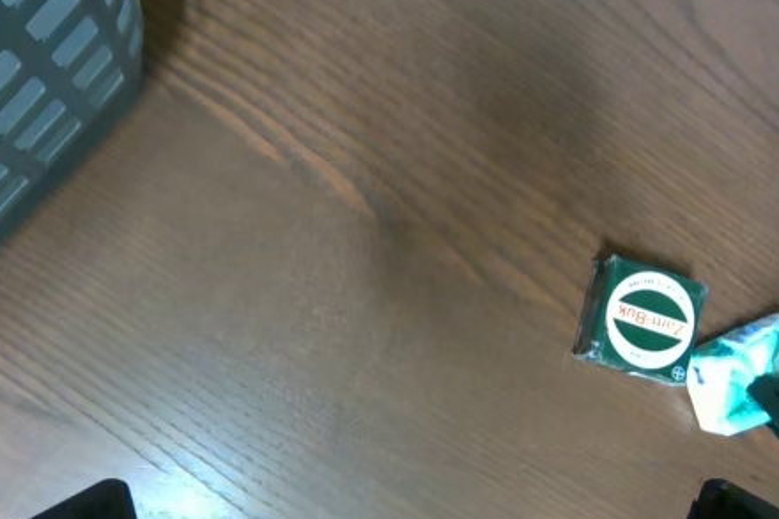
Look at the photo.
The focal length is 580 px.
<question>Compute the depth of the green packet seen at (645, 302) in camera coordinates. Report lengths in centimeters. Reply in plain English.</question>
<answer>The green packet seen at (645, 302) lies at roughly 33.2 cm from the camera.</answer>
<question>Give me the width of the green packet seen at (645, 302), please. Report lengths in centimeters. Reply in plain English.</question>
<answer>From the image, the width of the green packet seen at (645, 302) is estimated at 6.4 cm.</answer>
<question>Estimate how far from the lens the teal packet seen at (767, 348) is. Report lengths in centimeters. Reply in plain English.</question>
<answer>The camera sees the teal packet seen at (767, 348) at a depth of 33.7 cm.</answer>
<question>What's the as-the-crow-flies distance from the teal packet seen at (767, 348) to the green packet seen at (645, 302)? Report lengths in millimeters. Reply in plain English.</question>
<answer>Measured in 3D, the distance from the teal packet seen at (767, 348) to the green packet seen at (645, 302) is 80 mm.</answer>
